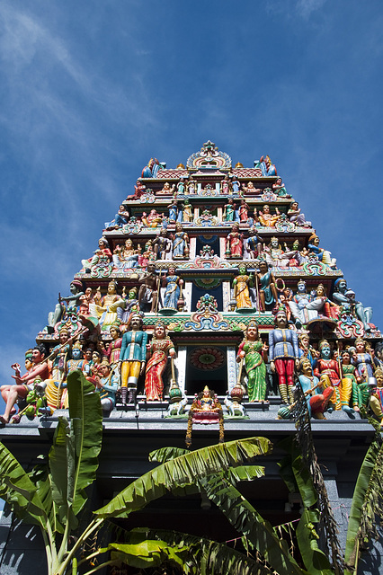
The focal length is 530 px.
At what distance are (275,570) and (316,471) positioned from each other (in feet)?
5.21

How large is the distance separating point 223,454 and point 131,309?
25.2ft

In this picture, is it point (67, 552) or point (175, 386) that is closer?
point (67, 552)

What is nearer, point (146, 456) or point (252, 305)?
point (146, 456)

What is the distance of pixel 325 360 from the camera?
44.0ft

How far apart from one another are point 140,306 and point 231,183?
8.94 meters

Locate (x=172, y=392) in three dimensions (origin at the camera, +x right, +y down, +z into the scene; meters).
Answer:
(-0.43, 2.33, 11.85)

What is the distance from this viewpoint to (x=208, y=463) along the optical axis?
810 centimetres

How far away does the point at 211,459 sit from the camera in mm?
8133

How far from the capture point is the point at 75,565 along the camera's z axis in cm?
837

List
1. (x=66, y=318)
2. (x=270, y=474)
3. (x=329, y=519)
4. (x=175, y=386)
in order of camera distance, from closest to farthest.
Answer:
(x=329, y=519)
(x=270, y=474)
(x=175, y=386)
(x=66, y=318)

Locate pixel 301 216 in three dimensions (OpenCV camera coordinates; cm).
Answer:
(418, -268, 2022)

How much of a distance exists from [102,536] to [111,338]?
228 inches

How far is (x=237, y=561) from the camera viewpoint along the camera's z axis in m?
8.15

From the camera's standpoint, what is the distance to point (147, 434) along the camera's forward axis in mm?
10461

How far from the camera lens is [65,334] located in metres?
14.4

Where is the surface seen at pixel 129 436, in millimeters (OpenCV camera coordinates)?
(-1214, 2933, 10500)

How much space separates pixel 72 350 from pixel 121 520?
449cm

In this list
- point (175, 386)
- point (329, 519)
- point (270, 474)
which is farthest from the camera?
point (175, 386)

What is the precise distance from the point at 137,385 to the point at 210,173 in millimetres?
13205

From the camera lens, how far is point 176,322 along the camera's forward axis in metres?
15.2

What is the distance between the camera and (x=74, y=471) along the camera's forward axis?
29.0 ft
